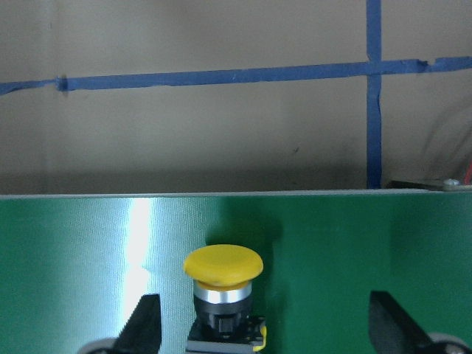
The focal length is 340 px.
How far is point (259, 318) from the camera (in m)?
0.181
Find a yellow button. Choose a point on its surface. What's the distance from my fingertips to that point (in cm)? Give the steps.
Where the fingertips would meet: at (262, 300), depth ≈ 16.0 cm
Yellow button: at (217, 265), depth ≈ 16.6 cm
Forward = object depth - fingertip depth = 16.6 - 16.0 = 0.6 cm
Right of the fingertips ≈ -2.2 cm
Down from the fingertips ≈ -1.5 cm
Distance = √(forward² + right² + down²) = √(0.6² + (-2.2)² + (-1.5)²) = 2.7 cm
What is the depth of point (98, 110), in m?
0.267
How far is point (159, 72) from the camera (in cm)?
26.1
